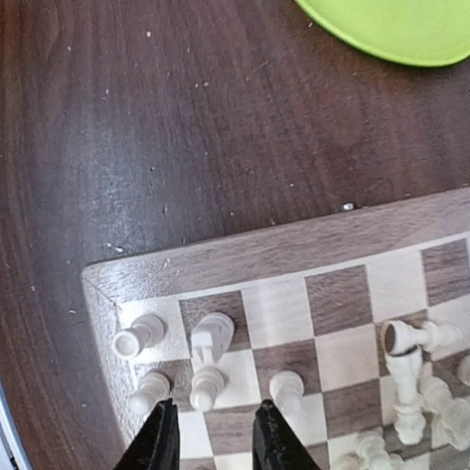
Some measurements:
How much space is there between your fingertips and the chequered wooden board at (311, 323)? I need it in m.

approx. 0.076 m

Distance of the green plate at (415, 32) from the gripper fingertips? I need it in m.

approx. 0.238 m

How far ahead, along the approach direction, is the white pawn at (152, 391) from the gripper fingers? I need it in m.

approx. 0.041 m

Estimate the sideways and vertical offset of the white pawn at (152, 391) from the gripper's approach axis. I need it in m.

0.029 m left; 0.039 m down

